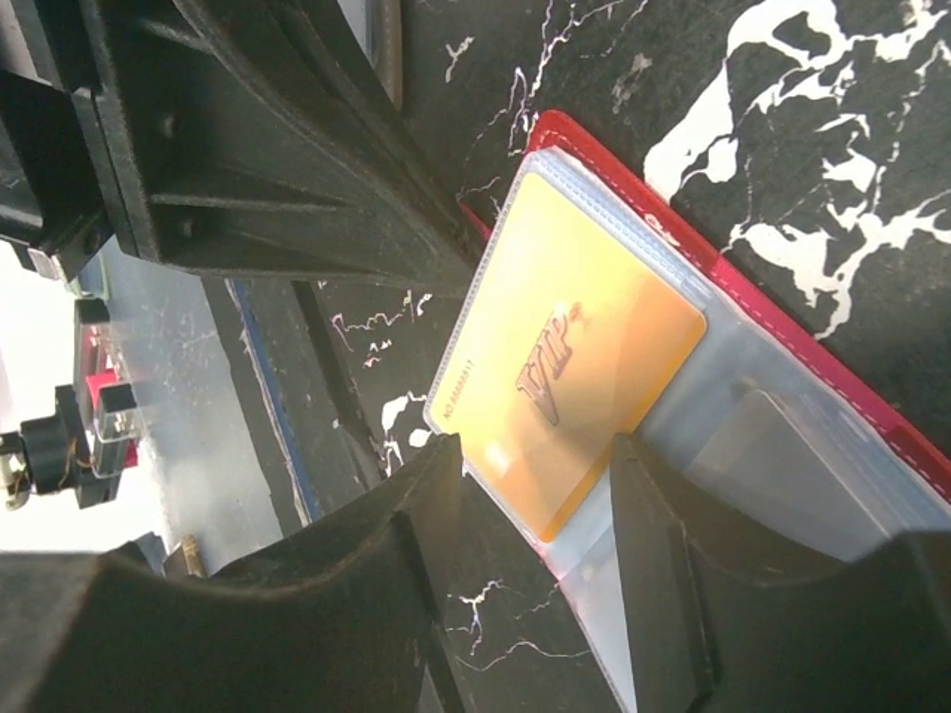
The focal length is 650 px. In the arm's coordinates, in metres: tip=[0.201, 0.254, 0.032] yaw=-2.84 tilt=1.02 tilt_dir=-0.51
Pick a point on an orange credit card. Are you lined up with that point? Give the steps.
Orange credit card: at (574, 364)
Spot straight below the gripper: (576, 432)
Error right in the image ≈ 0.000 m
Error up in the image ≈ 0.017 m
Image right, in the arm's axes = (cos(yaw), sin(yaw)) = (cos(-2.84), sin(-2.84)) = (-0.955, -0.297)
Image up, in the arm's axes = (-sin(yaw), cos(yaw)) = (0.297, -0.955)
Move = error right · image right + error up · image up = 0.000 · (-0.955, -0.297) + 0.017 · (0.297, -0.955) = (0.005, -0.016) m
Goal = tip + move = (0.201, 0.254) + (0.005, -0.016) = (0.206, 0.238) m
Length of the move = √(0.005² + (-0.016)²) = 0.017 m
Lined up (within 0.02 m)? 0.017 < 0.02, so yes
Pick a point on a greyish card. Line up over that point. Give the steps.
Greyish card: at (789, 461)
Spot straight below the gripper: (576, 432)
Error right in the image ≈ 0.053 m
Error up in the image ≈ 0.005 m (measured parallel to the ground, though from here the point appears below the landing spot)
Image right, in the arm's axes = (cos(yaw), sin(yaw)) = (cos(-2.84), sin(-2.84)) = (-0.955, -0.297)
Image up, in the arm's axes = (-sin(yaw), cos(yaw)) = (0.297, -0.955)
Move = error right · image right + error up · image up = 0.053 · (-0.955, -0.297) + 0.005 · (0.297, -0.955) = (-0.049, -0.021) m
Goal = tip + move = (0.201, 0.254) + (-0.049, -0.021) = (0.152, 0.233) m
Length of the move = √((-0.049)² + (-0.021)²) = 0.053 m
Lined up before the move (within 0.02 m)? 0.053 ≥ 0.02, so no
